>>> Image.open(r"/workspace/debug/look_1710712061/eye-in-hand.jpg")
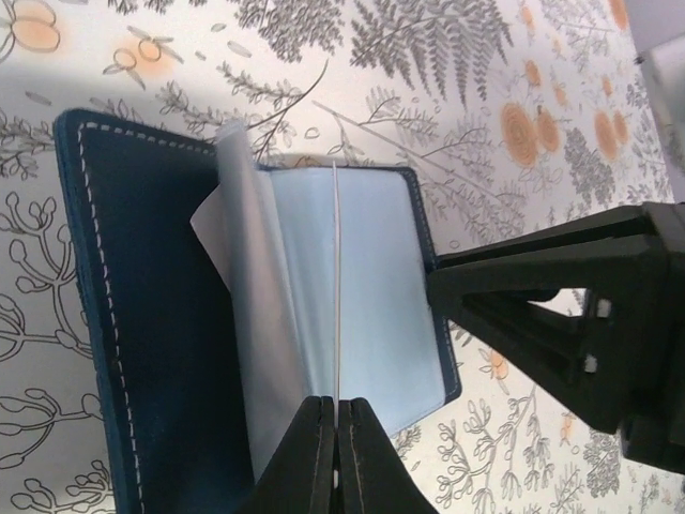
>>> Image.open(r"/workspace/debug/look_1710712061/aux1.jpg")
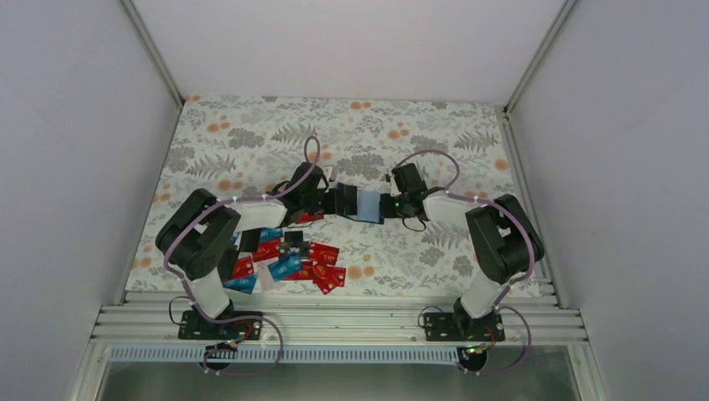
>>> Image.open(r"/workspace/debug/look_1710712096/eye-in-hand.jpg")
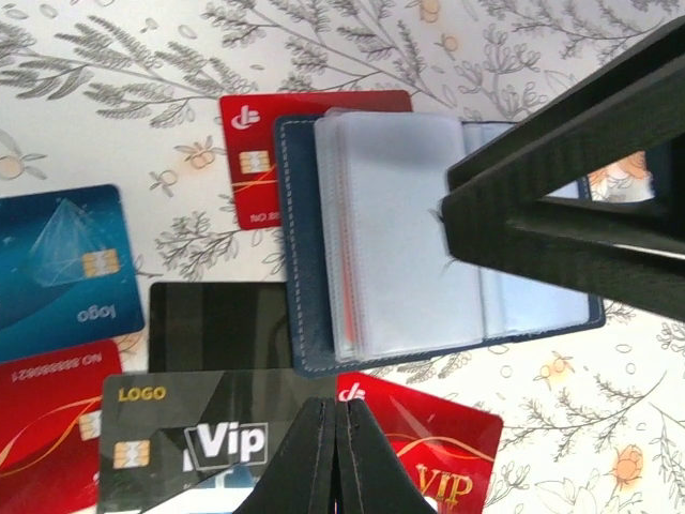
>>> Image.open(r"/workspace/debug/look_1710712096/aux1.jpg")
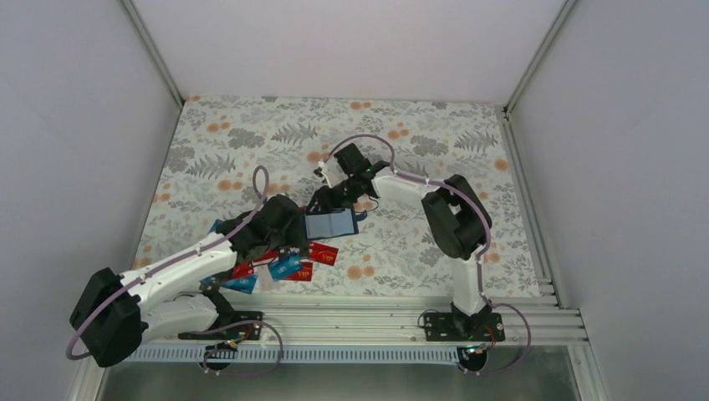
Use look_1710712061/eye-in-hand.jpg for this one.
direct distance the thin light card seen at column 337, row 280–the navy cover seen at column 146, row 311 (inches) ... 2.4
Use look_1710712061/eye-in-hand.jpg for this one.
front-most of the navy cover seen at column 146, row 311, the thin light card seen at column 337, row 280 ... navy cover
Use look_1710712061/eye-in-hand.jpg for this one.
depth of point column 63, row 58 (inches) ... 4.8
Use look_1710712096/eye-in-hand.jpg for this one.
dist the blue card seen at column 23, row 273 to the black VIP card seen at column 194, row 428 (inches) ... 3.1
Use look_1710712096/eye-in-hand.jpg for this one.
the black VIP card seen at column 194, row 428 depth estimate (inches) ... 6.5
